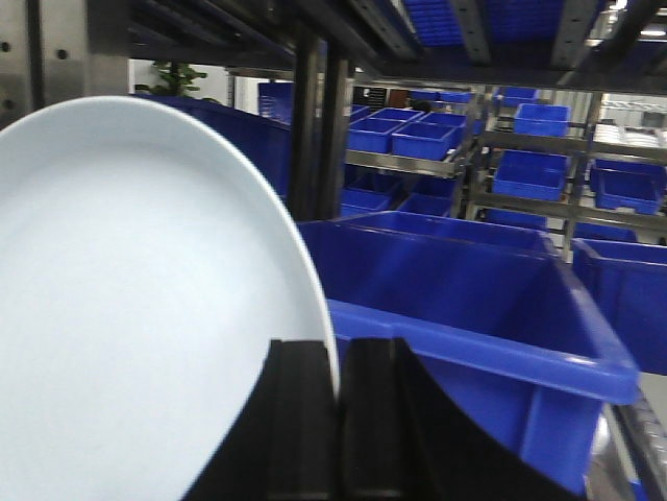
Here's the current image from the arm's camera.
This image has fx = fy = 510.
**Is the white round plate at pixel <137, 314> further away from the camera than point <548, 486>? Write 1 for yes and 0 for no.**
1

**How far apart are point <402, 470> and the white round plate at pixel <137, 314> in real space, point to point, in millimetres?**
About 124 millimetres

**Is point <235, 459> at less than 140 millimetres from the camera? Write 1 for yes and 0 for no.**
1

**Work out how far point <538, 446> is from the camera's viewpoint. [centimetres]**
About 29.5 centimetres

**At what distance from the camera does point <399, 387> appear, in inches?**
About 3.7 inches

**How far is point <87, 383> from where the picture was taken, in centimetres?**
About 18.2 centimetres

